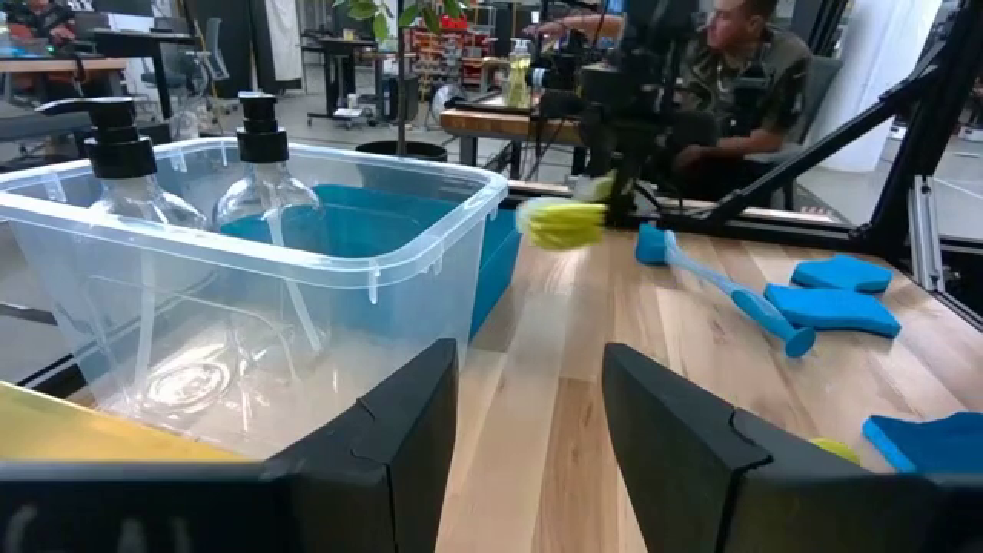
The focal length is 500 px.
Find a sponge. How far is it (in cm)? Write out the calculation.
Position in the image: (820, 307)
Edge pixels: (773, 303), (892, 316)
Apparent span = √((892 - 773)² + (316 - 303)²) = 120 px
True span ≈ 11.3 cm
Depth = focal length · true span / apparent span = 500 · 11.3 / 120 = 47.1 cm
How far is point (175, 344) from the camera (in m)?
0.263
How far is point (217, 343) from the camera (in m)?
0.253
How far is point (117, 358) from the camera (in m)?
0.282
